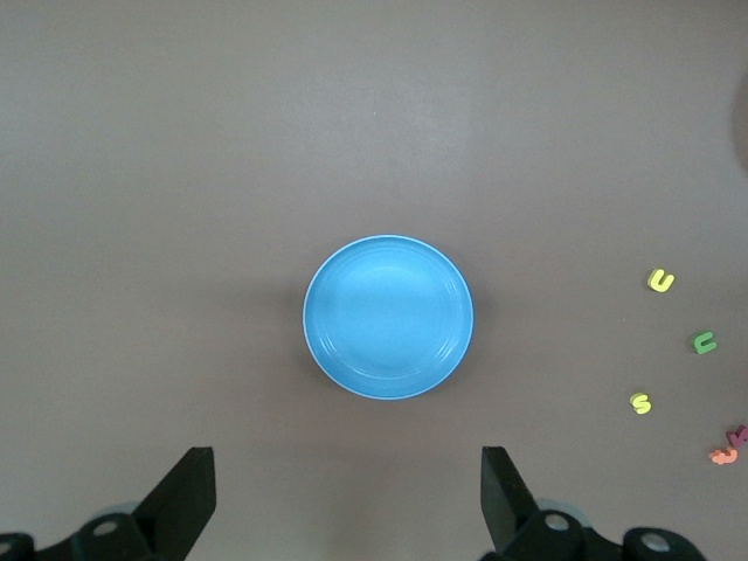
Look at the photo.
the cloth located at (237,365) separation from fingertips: Not found
gripper tip distance to the blue plate located at (389,317): 0.381 meters
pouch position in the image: Can't see any pouch
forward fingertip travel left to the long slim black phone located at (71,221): Not visible
